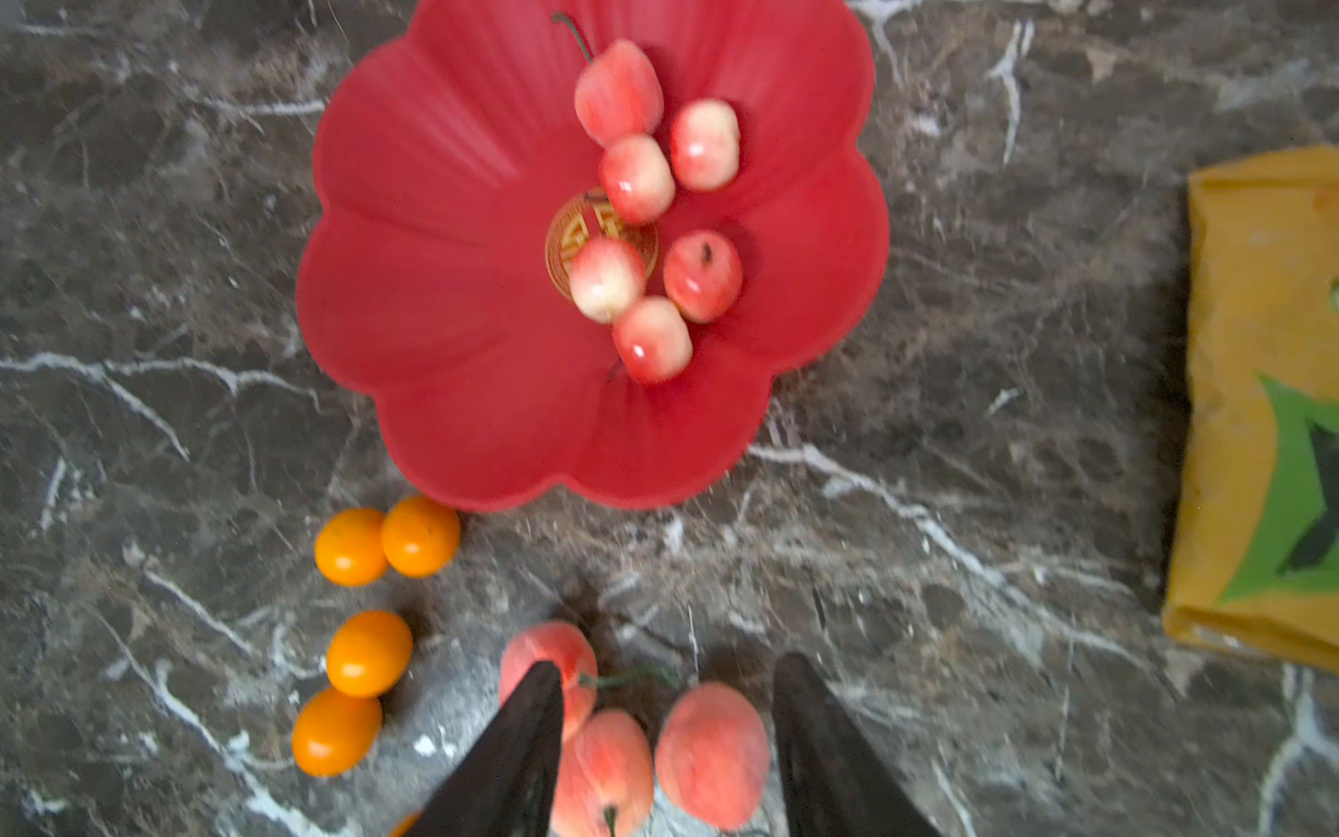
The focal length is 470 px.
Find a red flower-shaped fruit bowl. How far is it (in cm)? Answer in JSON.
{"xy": [434, 291], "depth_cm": 23.7}
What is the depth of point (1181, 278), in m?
0.20
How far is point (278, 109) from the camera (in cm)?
29.4
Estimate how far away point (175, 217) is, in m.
0.29
